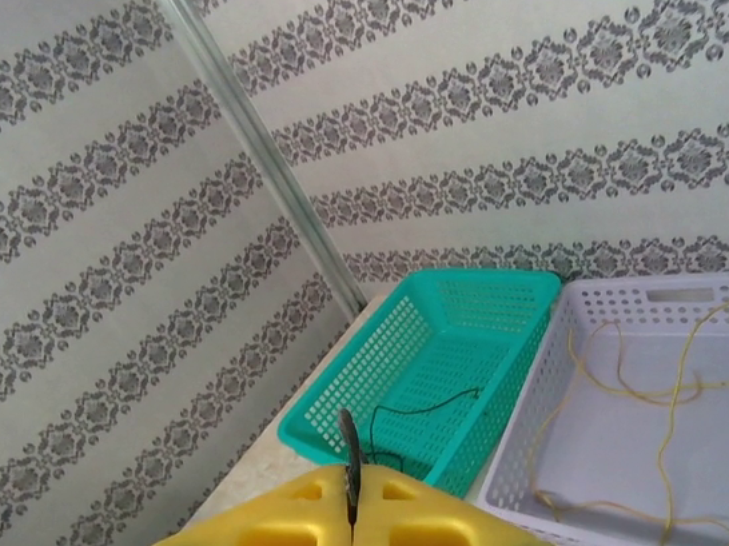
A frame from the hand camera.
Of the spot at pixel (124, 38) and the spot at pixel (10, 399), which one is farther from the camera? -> the spot at pixel (124, 38)
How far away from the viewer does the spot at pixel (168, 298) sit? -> 82.2 cm
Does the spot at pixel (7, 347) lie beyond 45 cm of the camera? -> yes
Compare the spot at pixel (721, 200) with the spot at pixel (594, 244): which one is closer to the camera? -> the spot at pixel (721, 200)
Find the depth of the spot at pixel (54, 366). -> 70.2 cm
